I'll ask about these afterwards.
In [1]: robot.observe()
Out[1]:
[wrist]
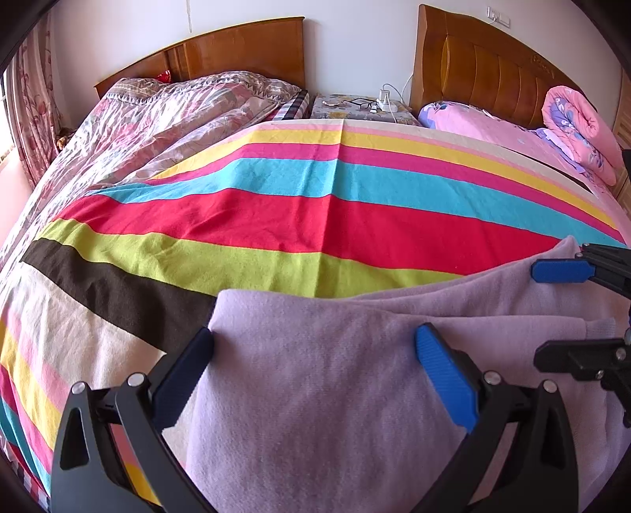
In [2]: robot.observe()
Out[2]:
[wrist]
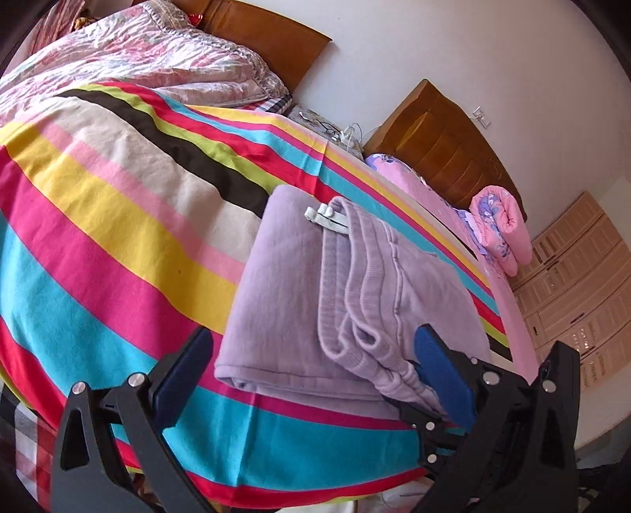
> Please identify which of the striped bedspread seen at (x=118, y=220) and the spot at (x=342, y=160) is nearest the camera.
the striped bedspread seen at (x=118, y=220)
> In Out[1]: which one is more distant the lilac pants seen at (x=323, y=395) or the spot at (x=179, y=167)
the spot at (x=179, y=167)
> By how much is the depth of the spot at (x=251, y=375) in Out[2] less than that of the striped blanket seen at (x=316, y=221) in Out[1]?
4cm
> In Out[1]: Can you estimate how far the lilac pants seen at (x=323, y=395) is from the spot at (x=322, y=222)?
13cm
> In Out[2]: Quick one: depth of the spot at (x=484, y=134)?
135cm
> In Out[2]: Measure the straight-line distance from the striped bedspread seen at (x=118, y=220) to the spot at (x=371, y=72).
162cm
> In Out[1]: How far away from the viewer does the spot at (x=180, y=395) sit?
7cm
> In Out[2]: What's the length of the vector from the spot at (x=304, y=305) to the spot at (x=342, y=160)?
39cm
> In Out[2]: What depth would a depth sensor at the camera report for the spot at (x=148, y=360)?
12cm
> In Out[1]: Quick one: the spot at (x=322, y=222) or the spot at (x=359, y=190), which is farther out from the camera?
the spot at (x=359, y=190)
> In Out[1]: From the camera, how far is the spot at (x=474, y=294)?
12cm
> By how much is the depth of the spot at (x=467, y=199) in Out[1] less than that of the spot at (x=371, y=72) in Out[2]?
95cm
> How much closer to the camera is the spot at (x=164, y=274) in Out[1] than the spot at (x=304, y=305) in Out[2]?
5cm
